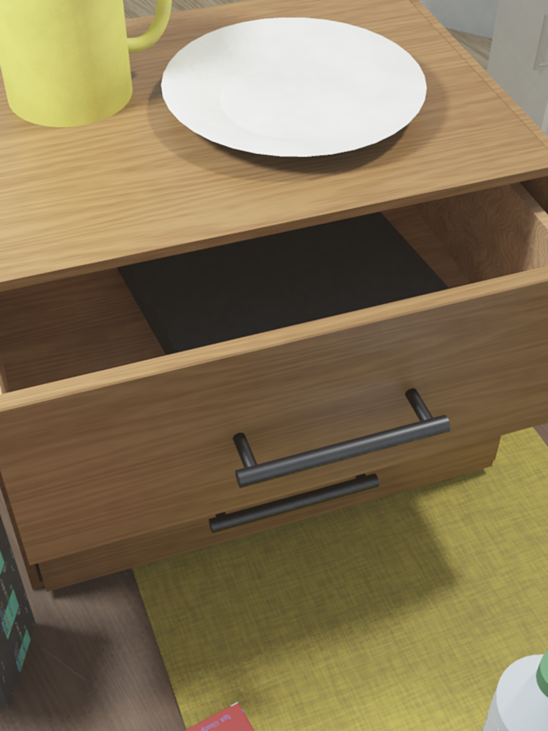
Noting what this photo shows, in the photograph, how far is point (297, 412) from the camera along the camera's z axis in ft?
1.980

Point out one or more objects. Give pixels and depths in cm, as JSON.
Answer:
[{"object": "plate", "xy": [294, 86], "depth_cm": 71.9}]

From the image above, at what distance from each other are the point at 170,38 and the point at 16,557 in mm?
430

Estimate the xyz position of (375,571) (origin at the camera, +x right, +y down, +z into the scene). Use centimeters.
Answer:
(8.2, 16.5, 80.6)

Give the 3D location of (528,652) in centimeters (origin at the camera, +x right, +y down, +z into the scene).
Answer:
(19.2, 21.6, 75.7)

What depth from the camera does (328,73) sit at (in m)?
0.731

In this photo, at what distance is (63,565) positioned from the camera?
765 mm

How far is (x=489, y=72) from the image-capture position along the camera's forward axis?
2.568 m

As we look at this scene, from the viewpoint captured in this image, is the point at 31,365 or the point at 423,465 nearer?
the point at 31,365

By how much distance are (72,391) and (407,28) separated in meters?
0.433

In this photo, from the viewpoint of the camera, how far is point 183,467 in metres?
0.603

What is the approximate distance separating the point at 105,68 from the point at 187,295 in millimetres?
172

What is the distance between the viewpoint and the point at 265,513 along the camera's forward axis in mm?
744

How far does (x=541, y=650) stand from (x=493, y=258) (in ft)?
0.978

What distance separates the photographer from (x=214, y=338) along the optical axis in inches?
28.24

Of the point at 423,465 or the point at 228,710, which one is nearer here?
the point at 228,710

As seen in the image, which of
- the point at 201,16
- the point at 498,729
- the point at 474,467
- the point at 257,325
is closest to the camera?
the point at 498,729

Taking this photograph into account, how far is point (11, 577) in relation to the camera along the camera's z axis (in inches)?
27.78
